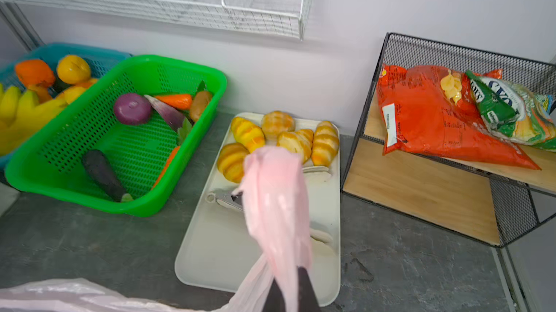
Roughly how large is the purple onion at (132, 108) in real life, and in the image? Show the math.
Physical span ≈ 6.8 cm
Edge pixels: (132, 93), (132, 124)
Span in the image = 124 − 93 = 31 px
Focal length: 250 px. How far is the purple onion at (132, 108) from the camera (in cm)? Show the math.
Depth = focal length × physical span / span in the image = 250 × 6.8 / 31 = 54.8 cm
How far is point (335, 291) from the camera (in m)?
0.382
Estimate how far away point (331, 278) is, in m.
0.395
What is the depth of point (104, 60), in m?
0.646
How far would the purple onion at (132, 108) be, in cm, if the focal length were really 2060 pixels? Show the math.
Depth = focal length × physical span / span in the image = 2060 × 6.8 / 31 = 451.9 cm
